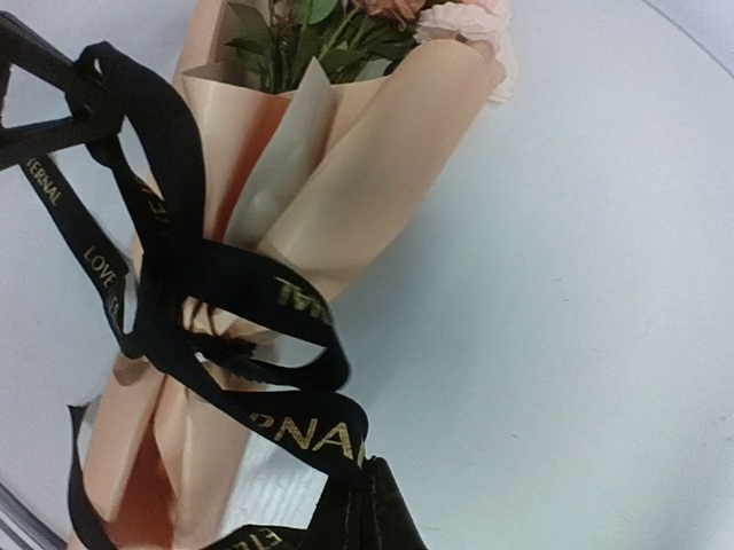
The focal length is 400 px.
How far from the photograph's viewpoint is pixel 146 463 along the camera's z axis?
14.5 cm

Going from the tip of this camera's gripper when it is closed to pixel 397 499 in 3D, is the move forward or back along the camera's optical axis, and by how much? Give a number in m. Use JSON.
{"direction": "back", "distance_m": 0.020}

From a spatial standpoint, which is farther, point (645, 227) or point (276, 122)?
point (645, 227)

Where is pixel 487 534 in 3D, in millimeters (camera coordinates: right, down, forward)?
(82, 164, 204)

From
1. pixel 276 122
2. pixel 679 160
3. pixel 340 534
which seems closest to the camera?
pixel 340 534

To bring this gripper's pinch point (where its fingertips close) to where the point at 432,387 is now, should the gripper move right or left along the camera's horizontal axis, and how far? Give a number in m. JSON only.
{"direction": "right", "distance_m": 0.040}

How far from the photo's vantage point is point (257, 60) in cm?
21.0

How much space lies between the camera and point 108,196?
0.223 m

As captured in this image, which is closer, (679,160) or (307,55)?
(307,55)

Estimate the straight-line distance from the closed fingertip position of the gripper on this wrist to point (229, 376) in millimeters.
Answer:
88

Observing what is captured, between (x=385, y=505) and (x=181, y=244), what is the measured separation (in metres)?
0.111

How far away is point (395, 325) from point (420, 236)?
5.4cm

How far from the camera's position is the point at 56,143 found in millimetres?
119

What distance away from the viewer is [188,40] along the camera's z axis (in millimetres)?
177

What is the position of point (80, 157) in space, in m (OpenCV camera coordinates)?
(-0.198, -0.084, 0.225)

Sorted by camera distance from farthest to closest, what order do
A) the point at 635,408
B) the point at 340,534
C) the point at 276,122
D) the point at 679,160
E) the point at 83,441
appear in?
the point at 679,160 > the point at 635,408 > the point at 83,441 > the point at 276,122 > the point at 340,534

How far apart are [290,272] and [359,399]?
0.096 m

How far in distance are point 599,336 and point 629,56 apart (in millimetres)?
274

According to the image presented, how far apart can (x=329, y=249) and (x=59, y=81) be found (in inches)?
5.17

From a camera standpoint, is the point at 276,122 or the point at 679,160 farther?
the point at 679,160

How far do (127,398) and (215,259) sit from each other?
0.074m

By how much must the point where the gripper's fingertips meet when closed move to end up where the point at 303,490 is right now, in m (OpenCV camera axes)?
(-0.034, 0.072, 0.109)

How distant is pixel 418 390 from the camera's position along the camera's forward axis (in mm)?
216

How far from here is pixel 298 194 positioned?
15.8 centimetres

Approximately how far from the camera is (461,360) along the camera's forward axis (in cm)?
22.1

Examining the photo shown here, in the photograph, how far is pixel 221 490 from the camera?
16.5cm

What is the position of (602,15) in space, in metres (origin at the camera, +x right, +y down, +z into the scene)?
(0.246, -0.263, 0.285)
